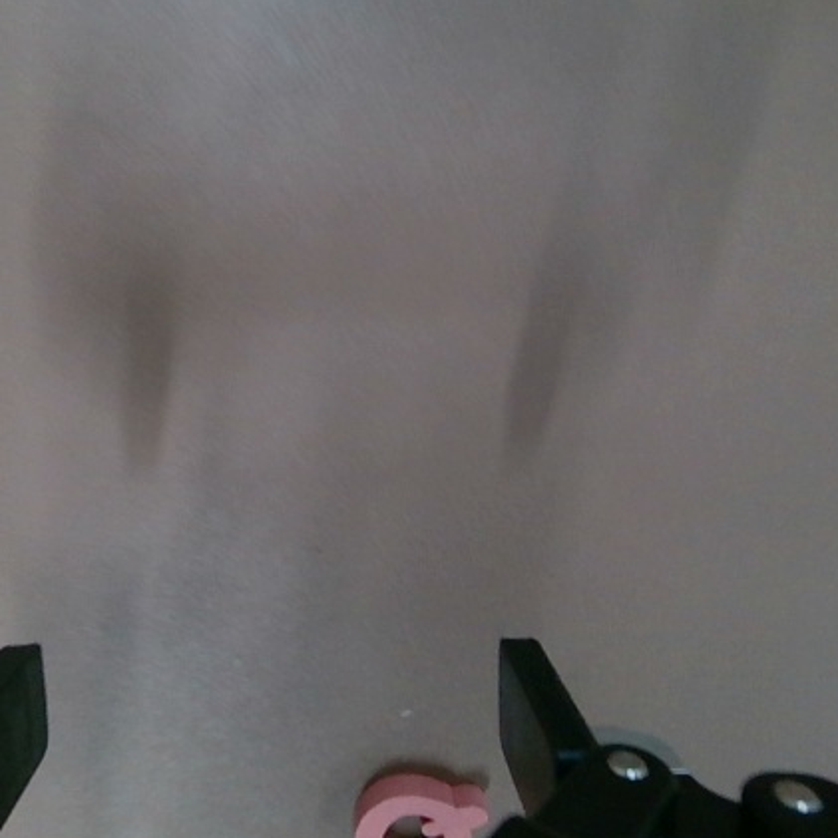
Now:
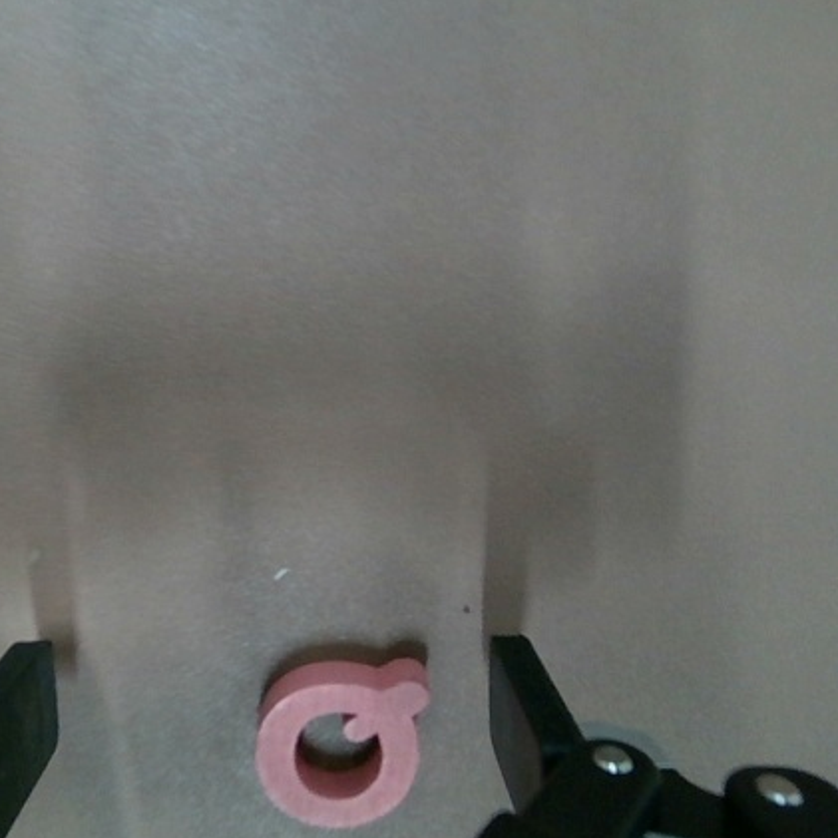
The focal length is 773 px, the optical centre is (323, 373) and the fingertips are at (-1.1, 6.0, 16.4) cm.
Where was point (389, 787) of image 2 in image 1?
out of view
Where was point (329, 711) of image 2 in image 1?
[412, 813]
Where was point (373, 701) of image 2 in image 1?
[447, 814]
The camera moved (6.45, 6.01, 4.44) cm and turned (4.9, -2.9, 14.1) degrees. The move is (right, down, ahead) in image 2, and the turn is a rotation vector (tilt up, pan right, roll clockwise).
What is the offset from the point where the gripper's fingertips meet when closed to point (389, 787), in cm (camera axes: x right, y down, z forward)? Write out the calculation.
In image 1: out of view, so can't triangulate
Estimated depth: about 15.5 cm
Right of the camera = (x - centre x) * depth / focal length = (389 - 323) * 15.5 / 773 = 1.3 cm
Down from the camera = (y - centre y) * depth / focal length = (787 - 373) * 15.5 / 773 = 8.3 cm
Offset = (right, down, depth) - fingertips = (1.3, 8.3, 15.5) - (-1.1, 6.0, 16.4) = (2.4, 2.3, -0.9) cm
Would the fingertips close on that exact spot? no
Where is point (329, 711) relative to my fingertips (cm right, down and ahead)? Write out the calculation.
In image 1: (412, 813)
Lens distortion: small
With the camera's turn undone = (412, 813) rotated by (-4.9, 2.9, -14.1) degrees = (578, 867)
Parallax in x = 578 - 329 = 249 px
Pixels from centre = 578 - 323 = 255 px
Depth = (focal length * move right - pixels from centre * move ahead) / parallax = (773 * 6.45 - 255 * 4.44) / 249 = (4985.85 - 1132.2) / 249 = 3853.65 / 249 = 15.5 cm
Right of the camera = (x - centre x) * depth / focal length = (329 - 323) * 15.5 / 773 = 0.1 cm
Down from the camera = (y - centre y) * depth / focal length = (711 - 373) * 15.5 / 773 = 6.8 cm
Offset = (right, down, depth) - fingertips = (0.1, 6.8, 15.5) - (-1.1, 6.0, 16.4) = (1.2, 0.8, -0.9) cm
Would the fingertips close on that exact spot? yes
